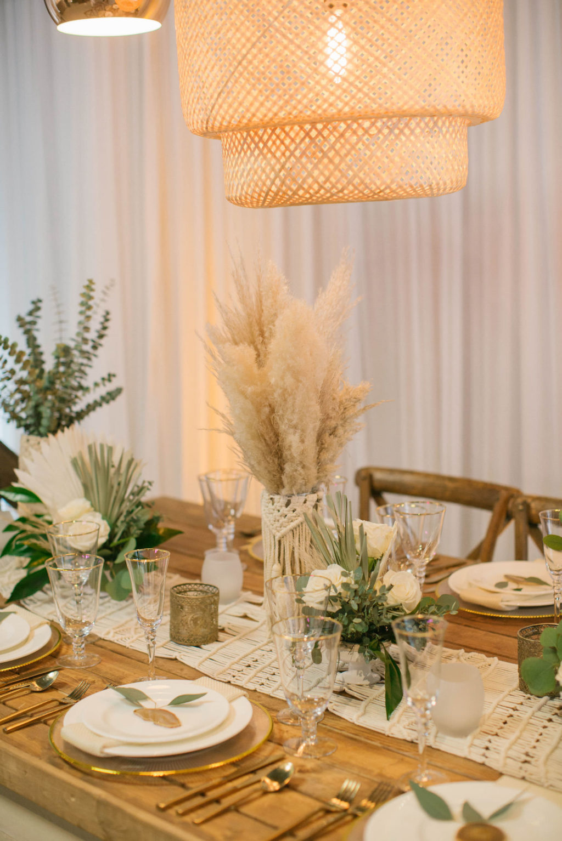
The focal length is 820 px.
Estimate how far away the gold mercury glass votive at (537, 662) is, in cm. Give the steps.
Opposite edges: (540, 624), (540, 696)
Real span ≈ 10.0 cm
Span in the image = 696 − 624 = 72 px
Depth = focal length × real span / span in the image = 820 × 10.0 / 72 = 113.9 cm
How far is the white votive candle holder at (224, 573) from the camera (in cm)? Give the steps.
Opposite edges: (222, 550), (222, 604)
Real span ≈ 10.0 cm
Span in the image = 604 − 550 = 54 px
Depth = focal length × real span / span in the image = 820 × 10.0 / 54 = 151.9 cm
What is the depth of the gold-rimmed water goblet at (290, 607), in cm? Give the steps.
Opposite edges: (305, 573), (278, 721)
Real span ≈ 19.6 cm
Span in the image = √((305 − 278)² + (721 − 573)²) = 150 px
Depth = focal length × real span / span in the image = 820 × 19.6 / 150 = 107.1 cm
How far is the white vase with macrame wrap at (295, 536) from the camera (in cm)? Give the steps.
Opposite edges: (264, 490), (264, 582)
Real span ≈ 14.9 cm
Span in the image = 582 − 490 = 92 px
Depth = focal length × real span / span in the image = 820 × 14.9 / 92 = 132.8 cm
